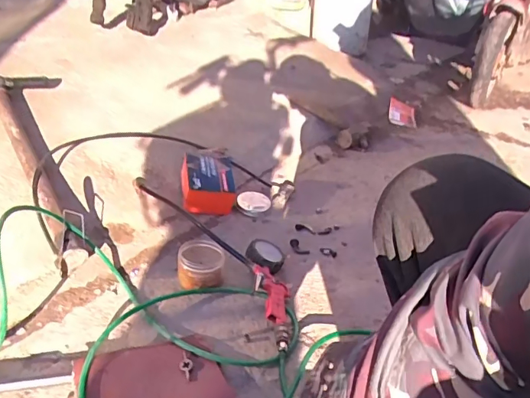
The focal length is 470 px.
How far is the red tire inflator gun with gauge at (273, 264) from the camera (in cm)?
84.7
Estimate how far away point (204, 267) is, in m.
0.846
